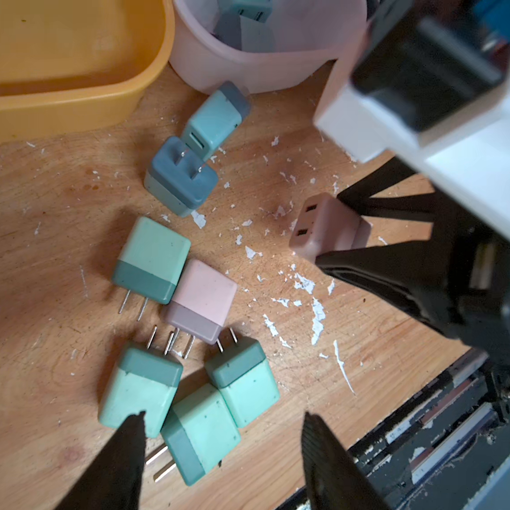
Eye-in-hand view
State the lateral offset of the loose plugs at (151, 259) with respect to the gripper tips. Left: 4.5 cm.
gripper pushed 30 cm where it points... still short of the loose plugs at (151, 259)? No.
